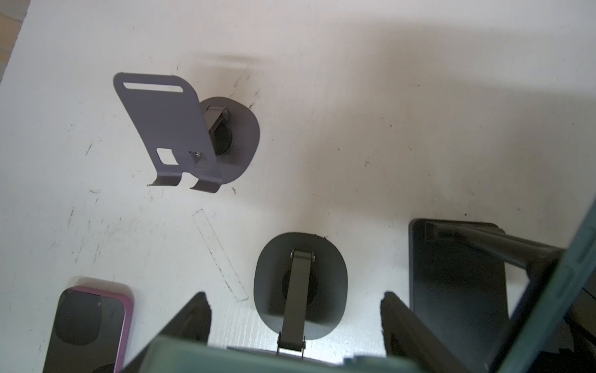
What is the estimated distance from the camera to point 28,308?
0.23 metres

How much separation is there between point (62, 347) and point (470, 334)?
1.150 feet

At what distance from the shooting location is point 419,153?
209 millimetres

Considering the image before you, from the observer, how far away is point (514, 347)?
0.09 meters

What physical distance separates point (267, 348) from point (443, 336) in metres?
0.14

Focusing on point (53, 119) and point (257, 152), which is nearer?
point (257, 152)

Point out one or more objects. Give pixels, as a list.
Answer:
- phone (279, 368)

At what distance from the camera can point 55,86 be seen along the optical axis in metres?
0.26

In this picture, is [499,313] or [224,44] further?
[224,44]

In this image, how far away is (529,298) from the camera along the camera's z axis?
8.7 cm

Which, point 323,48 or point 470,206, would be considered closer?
point 470,206

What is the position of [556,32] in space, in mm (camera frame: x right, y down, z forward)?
(245, -138, 209)

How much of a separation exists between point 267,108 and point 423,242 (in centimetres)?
18.4

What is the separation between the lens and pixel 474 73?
0.21 m

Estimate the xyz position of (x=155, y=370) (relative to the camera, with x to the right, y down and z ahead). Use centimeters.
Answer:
(-3.4, 4.1, 5.6)

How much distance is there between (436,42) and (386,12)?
59mm

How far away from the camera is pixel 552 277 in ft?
0.26

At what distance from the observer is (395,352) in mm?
83
